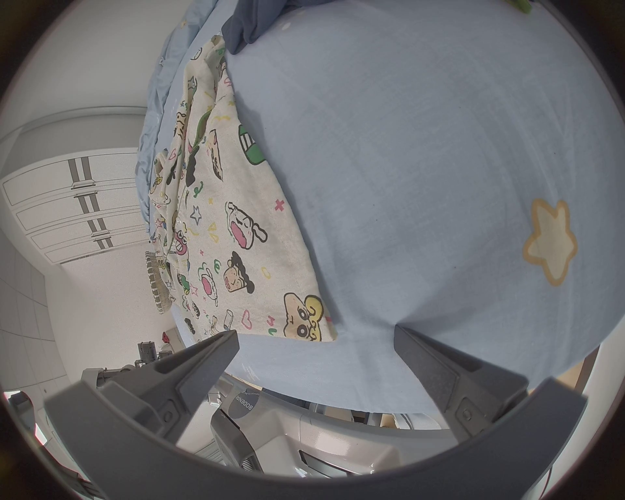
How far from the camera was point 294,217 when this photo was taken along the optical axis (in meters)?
0.109

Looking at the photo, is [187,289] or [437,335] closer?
[437,335]

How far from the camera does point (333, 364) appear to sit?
0.116 m

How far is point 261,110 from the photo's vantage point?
10.8cm

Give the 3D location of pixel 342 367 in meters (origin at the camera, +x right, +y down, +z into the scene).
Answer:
(0.023, 0.087, 0.111)

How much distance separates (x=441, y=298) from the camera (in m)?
0.067

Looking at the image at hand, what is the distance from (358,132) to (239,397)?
1.463 feet

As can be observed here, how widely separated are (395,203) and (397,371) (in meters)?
0.100

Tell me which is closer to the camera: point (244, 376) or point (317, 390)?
point (317, 390)

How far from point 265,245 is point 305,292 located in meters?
0.048

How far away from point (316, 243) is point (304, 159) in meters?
0.052

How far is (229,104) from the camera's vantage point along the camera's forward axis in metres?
0.115

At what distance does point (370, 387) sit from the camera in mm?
99

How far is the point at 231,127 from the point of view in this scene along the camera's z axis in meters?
0.113

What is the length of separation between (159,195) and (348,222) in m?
0.364

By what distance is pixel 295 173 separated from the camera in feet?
0.332

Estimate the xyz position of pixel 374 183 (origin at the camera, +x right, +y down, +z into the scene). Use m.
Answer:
(0.030, -0.032, 0.076)

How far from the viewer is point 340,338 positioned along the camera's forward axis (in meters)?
0.107

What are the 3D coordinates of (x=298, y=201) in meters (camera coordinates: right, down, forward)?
(-0.009, -0.031, 0.105)

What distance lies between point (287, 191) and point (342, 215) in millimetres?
43

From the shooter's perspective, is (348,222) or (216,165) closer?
(348,222)

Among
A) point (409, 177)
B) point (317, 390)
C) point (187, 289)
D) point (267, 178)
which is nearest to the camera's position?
point (409, 177)

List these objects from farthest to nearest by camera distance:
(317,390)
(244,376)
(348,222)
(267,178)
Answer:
(244,376), (317,390), (267,178), (348,222)
